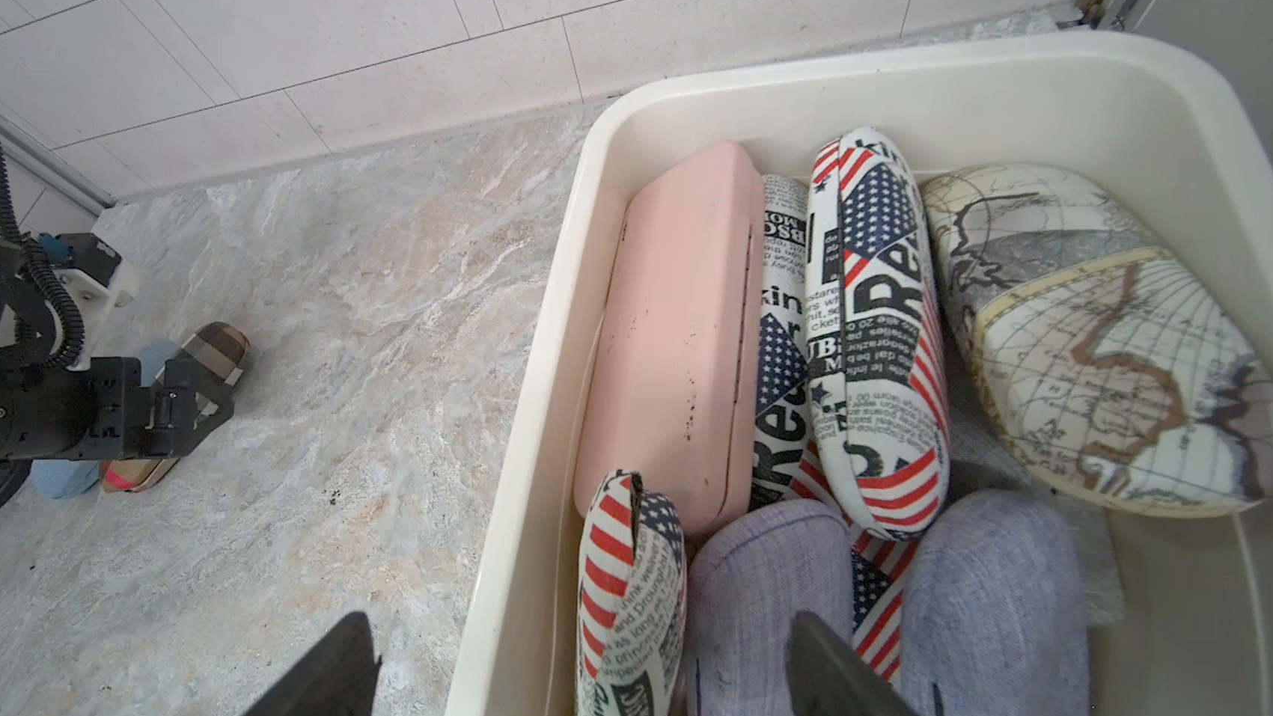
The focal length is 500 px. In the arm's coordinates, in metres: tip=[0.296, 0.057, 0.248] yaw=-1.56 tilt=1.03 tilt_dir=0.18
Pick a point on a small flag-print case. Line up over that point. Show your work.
Small flag-print case: pixel (631, 610)
Spot straight below the gripper: (607, 643)
Gap right in the picture ≈ 0.006 m
Gap up in the picture ≈ 0.007 m
Picture right, in the arm's axes = (cos(yaw), sin(yaw)) = (cos(-1.56), sin(-1.56)) = (0.011, -1.000)
Picture up, in the arm's axes = (-sin(yaw), cos(yaw)) = (1.000, 0.011)
Move = gap right × picture right + gap up × picture up = 0.006 × (0.011, -1.000) + 0.007 × (1.000, 0.011) = (0.007, -0.006) m
Target = tip + move = (0.296, 0.057) + (0.007, -0.006) = (0.303, 0.051) m
Length of the move = √(0.007² + (-0.006)²) = 0.009 m
Already lined up (within 0.02 m)? 0.009 < 0.02, so yes
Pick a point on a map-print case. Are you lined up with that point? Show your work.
Map-print case: pixel (1104, 337)
Spot straight below the gripper: (607, 643)
Gap right in the picture ≈ 0.146 m
Gap up in the picture ≈ 0.077 m
Picture right, in the arm's axes = (cos(yaw), sin(yaw)) = (cos(-1.56), sin(-1.56)) = (0.011, -1.000)
Picture up, in the arm's axes = (-sin(yaw), cos(yaw)) = (1.000, 0.011)
Move = gap right × picture right + gap up × picture up = 0.146 × (0.011, -1.000) + 0.077 × (1.000, 0.011) = (0.079, -0.145) m
Target = tip + move = (0.296, 0.057) + (0.079, -0.145) = (0.375, -0.088) m
Length of the move = √(0.079² + (-0.145)²) = 0.165 m
Lined up (within 0.02 m)? 0.165 ≥ 0.02, so no
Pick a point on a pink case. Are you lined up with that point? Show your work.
Pink case: pixel (668, 337)
Spot straight below the gripper: (607, 643)
Gap right in the picture ≈ 0.018 m
Gap up in the picture ≈ 0.102 m
Picture right, in the arm's axes = (cos(yaw), sin(yaw)) = (cos(-1.56), sin(-1.56)) = (0.011, -1.000)
Picture up, in the arm's axes = (-sin(yaw), cos(yaw)) = (1.000, 0.011)
Move = gap right × picture right + gap up × picture up = 0.018 × (0.011, -1.000) + 0.102 × (1.000, 0.011) = (0.102, -0.017) m
Target = tip + move = (0.296, 0.057) + (0.102, -0.017) = (0.398, 0.040) m
Length of the move = √(0.102² + (-0.017)²) = 0.103 m
Lined up (within 0.02 m)? 0.103 ≥ 0.02, so no
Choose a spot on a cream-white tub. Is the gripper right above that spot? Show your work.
Cream-white tub: pixel (551, 337)
Spot straight below the gripper: (607, 643)
Gap right in the picture ≈ -0.028 m
Gap up in the picture ≈ 0.103 m
Picture right, in the arm's axes = (cos(yaw), sin(yaw)) = (cos(-1.56), sin(-1.56)) = (0.011, -1.000)
Picture up, in the arm's axes = (-sin(yaw), cos(yaw)) = (1.000, 0.011)
Move = gap right × picture right + gap up × picture up = -0.028 × (0.011, -1.000) + 0.103 × (1.000, 0.011) = (0.103, 0.029) m
Target = tip + move = (0.296, 0.057) + (0.103, 0.029) = (0.399, 0.086) m
Length of the move = √(0.103² + 0.029²) = 0.107 m
Lined up (within 0.02 m)? 0.107 ≥ 0.02, so no
